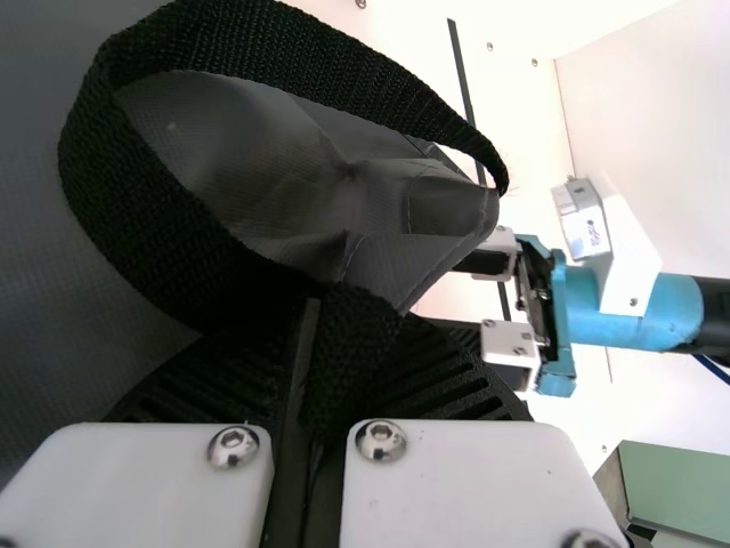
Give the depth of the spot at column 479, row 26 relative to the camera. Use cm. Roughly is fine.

~63 centimeters

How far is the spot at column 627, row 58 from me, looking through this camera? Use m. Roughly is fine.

~0.72 meters

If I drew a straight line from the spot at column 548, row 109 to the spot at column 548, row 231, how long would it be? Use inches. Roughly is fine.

~9 inches

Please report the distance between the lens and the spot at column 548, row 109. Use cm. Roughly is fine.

~75 centimeters

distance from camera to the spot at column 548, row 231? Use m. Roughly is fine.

~0.70 meters

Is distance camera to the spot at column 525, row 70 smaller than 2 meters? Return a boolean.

true

